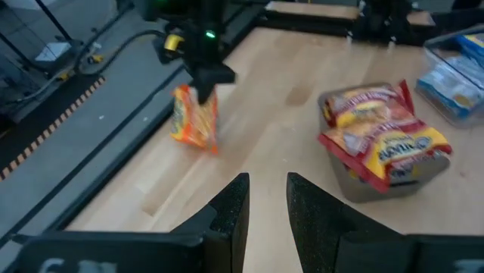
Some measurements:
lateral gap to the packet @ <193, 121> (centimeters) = left 11.5
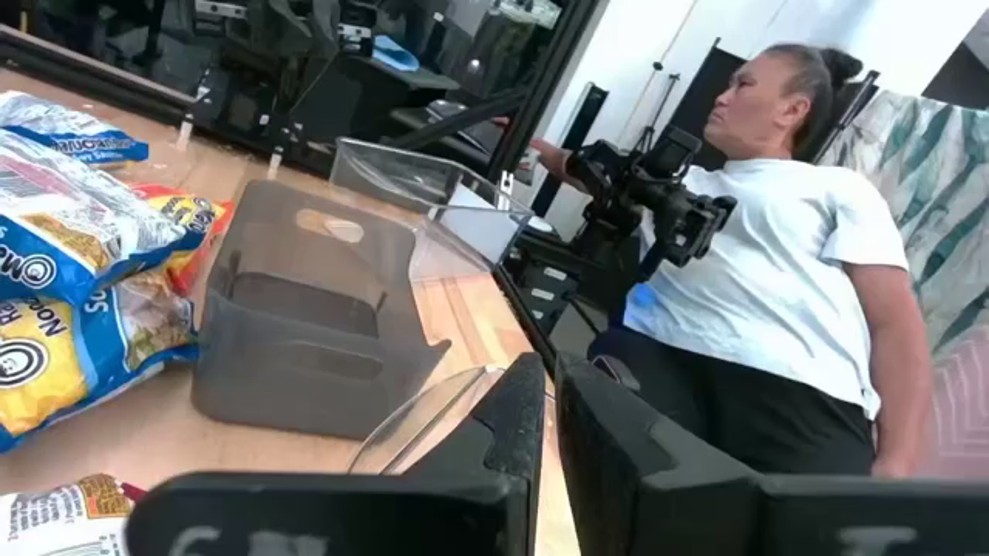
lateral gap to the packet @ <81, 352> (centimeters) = left 19.8
